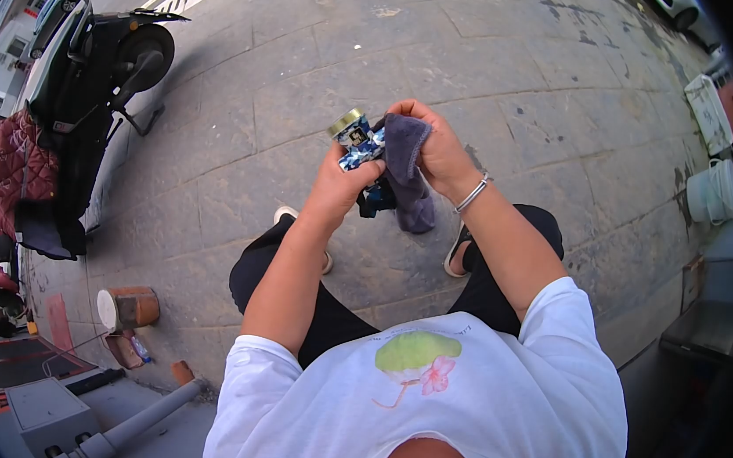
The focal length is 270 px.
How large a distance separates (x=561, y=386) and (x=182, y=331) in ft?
3.891

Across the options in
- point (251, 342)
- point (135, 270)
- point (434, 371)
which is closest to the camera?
point (434, 371)

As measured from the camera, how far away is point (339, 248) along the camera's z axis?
83.1 cm

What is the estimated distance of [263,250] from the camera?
1.407 feet

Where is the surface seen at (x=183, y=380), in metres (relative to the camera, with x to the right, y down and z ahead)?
(-0.706, 0.614, 0.766)

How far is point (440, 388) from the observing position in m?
0.238

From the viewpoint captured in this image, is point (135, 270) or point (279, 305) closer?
point (279, 305)

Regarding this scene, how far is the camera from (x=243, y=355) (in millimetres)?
282

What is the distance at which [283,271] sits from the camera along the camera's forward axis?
0.303 m

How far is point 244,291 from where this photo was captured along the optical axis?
0.396 m

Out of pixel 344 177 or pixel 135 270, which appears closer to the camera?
pixel 344 177

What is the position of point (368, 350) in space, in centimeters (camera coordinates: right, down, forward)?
(0.5, 15.5, 32.4)

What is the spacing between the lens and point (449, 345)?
294mm

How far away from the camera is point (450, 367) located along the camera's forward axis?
246 mm

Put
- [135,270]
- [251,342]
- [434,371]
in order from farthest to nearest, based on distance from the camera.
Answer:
[135,270]
[251,342]
[434,371]

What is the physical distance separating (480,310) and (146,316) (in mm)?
1183

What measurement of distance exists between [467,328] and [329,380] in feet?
0.646

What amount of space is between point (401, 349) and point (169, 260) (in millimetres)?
1035

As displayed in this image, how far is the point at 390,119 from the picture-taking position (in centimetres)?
27.3

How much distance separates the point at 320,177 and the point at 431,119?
14.4cm

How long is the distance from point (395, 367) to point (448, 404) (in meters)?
0.085

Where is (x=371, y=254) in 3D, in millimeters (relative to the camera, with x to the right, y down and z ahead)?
(15, 77, 823)
